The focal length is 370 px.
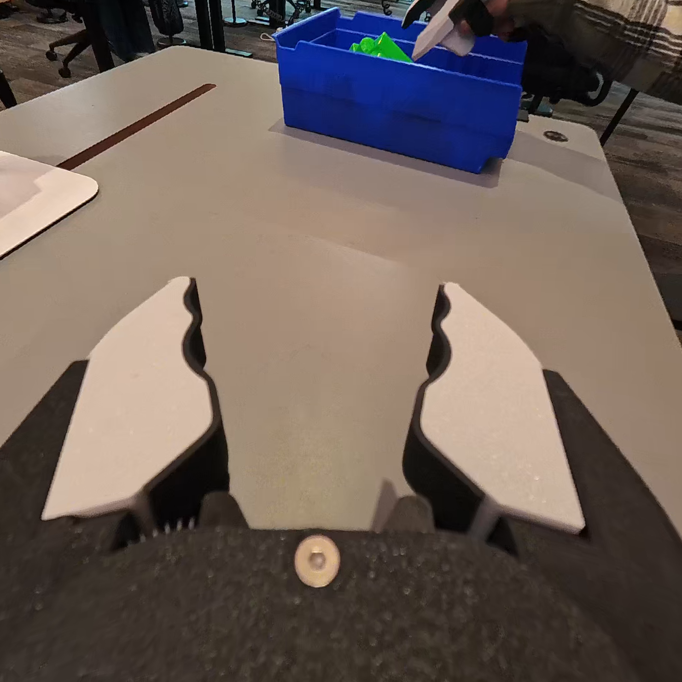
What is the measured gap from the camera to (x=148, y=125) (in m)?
0.436

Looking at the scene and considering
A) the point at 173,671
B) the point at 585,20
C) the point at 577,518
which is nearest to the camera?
the point at 173,671

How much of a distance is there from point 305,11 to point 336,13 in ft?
15.085

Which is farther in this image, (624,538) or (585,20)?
(585,20)

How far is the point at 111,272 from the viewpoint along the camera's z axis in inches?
11.09

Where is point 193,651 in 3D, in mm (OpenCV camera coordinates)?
(-17, 34, 44)

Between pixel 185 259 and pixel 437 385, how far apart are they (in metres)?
0.275

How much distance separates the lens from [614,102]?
286.7 cm

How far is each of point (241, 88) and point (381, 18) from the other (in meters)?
0.231

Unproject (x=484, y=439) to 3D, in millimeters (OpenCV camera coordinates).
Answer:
(27, 18, 75)

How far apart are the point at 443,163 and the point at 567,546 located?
469 millimetres

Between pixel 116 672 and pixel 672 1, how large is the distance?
593mm

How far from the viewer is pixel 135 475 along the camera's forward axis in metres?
0.064

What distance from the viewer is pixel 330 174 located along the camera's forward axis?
1.340ft

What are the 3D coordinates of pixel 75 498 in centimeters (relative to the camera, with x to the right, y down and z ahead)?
(-4.3, 2.5, 6.0)

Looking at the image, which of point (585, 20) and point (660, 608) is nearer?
point (660, 608)

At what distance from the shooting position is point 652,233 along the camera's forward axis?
1.785 metres

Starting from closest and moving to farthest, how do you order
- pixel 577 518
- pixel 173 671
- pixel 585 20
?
pixel 173 671 → pixel 577 518 → pixel 585 20

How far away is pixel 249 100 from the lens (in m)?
0.515

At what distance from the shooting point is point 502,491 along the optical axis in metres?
0.067

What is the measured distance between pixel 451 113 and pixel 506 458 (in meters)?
0.433

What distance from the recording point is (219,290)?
11.15 inches
